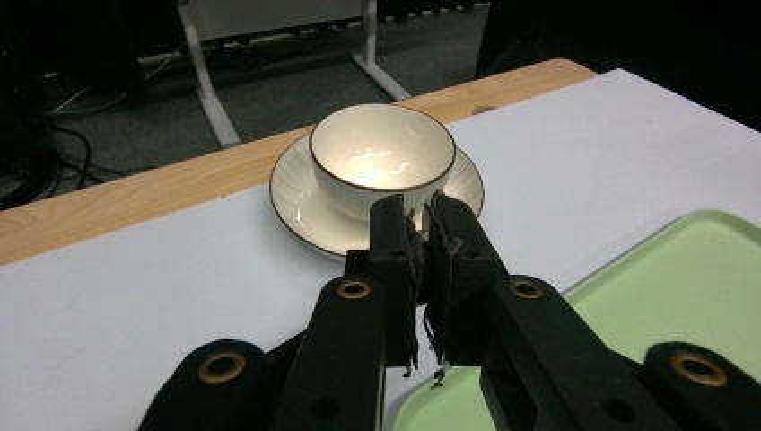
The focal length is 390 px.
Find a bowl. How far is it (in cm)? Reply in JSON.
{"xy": [381, 148], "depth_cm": 34.5}
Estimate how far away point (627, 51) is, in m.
1.057
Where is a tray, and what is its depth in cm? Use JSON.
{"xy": [675, 291], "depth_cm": 30.0}
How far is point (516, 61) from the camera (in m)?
1.467
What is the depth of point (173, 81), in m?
1.709
